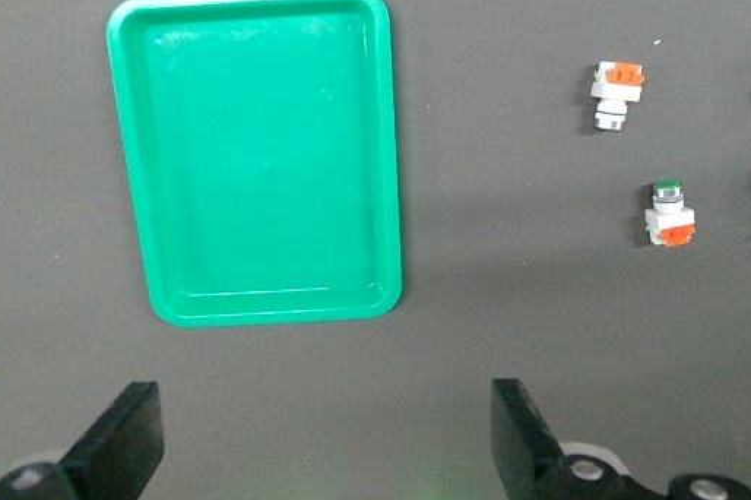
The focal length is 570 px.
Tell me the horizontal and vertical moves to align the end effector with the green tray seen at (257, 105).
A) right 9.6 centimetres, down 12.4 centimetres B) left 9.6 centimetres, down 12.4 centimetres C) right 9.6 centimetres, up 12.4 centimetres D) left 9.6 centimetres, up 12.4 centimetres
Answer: D) left 9.6 centimetres, up 12.4 centimetres
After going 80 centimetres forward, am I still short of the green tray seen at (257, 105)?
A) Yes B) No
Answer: B) No
